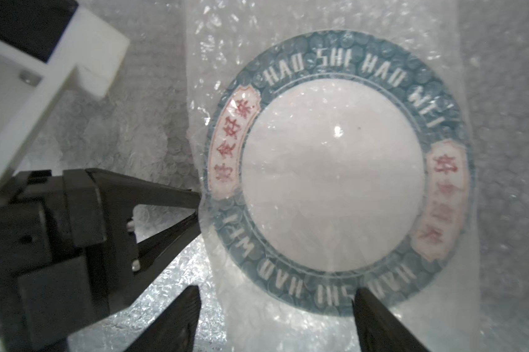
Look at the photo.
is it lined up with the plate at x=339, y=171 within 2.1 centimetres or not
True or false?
False.
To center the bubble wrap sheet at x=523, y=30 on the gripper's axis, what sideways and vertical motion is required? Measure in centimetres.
17.4 centimetres right; 10.9 centimetres up.
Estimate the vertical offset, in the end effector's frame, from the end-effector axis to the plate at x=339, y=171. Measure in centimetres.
2.3 centimetres up.
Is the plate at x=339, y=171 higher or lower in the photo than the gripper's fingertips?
Higher.
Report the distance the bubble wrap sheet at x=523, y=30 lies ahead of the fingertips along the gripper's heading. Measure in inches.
~4.7 inches.
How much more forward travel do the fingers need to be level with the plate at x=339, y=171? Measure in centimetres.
~7.6 centimetres.
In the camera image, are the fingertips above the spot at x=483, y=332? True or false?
True.
